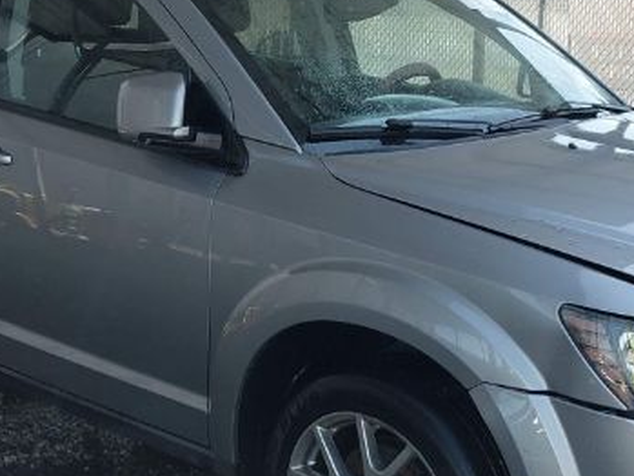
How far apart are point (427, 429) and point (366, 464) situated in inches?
10.5

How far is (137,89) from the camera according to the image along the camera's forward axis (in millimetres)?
3251

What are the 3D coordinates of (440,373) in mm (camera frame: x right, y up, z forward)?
(303, -331, 2921)

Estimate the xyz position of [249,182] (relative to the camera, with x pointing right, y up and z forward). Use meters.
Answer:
(-0.18, 0.15, 3.27)

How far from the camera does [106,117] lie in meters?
3.67

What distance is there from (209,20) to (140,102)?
425 millimetres

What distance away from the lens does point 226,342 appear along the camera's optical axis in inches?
129

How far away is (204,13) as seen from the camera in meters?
3.55

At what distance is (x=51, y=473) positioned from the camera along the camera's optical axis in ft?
14.4

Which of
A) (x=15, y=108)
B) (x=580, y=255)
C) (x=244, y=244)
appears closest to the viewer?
(x=580, y=255)

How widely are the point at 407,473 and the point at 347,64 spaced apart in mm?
1336

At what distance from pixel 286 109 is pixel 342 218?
0.47m

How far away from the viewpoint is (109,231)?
3567mm

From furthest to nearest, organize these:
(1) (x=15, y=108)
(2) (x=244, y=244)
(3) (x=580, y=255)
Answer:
(1) (x=15, y=108)
(2) (x=244, y=244)
(3) (x=580, y=255)

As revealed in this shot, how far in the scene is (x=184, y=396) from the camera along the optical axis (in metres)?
3.47

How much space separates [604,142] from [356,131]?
2.45 ft

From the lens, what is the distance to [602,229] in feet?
9.11

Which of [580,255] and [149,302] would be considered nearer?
[580,255]

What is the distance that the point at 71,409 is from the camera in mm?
3880

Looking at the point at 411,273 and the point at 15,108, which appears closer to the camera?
the point at 411,273

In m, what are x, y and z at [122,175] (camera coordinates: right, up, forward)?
(-0.56, 0.18, 3.54)
